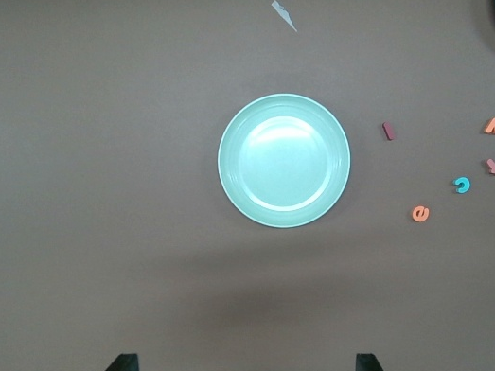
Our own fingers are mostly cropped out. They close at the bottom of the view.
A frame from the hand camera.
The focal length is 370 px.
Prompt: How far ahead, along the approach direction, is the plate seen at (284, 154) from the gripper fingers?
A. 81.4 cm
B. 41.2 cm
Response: B. 41.2 cm

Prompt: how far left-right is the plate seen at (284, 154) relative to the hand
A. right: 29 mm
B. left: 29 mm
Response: A. right: 29 mm

